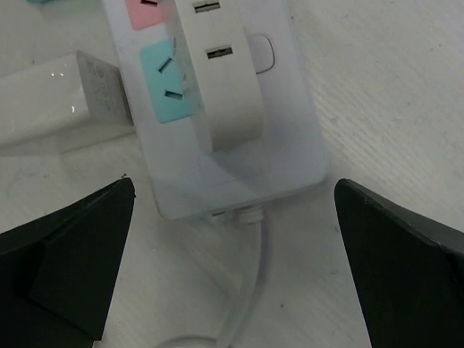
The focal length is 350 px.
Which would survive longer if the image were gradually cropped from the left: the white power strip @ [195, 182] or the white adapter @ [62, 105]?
The white power strip

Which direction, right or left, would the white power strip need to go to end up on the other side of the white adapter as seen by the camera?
Left

